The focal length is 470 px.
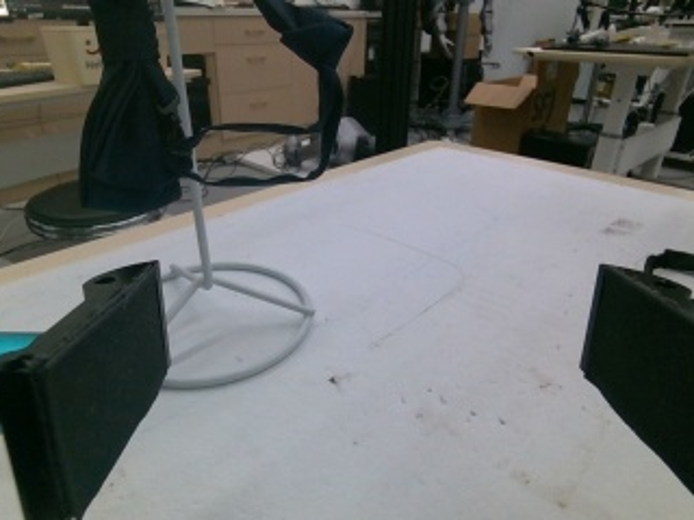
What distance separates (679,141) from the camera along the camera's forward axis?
2834 mm

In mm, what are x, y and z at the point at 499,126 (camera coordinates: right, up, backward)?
(706, 618, -2207)

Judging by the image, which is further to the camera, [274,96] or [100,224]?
[274,96]

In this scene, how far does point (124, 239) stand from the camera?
0.41m

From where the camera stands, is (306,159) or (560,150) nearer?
(560,150)

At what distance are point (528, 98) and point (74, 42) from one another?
1806 millimetres

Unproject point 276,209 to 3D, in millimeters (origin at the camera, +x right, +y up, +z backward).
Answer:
(-73, 52, -481)

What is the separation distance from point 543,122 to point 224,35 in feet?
5.81

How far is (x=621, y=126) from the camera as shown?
1834 mm

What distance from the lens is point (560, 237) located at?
1.433 ft

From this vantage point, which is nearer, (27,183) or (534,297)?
(534,297)

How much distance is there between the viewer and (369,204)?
499mm

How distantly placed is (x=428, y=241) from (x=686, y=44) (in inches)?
74.89

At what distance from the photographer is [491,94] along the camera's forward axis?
7.146ft

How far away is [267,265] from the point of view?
376 millimetres

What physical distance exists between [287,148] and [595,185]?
223.5 cm

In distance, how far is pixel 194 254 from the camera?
387 millimetres

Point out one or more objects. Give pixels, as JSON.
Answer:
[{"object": "hanging tie", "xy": [135, 131]}]
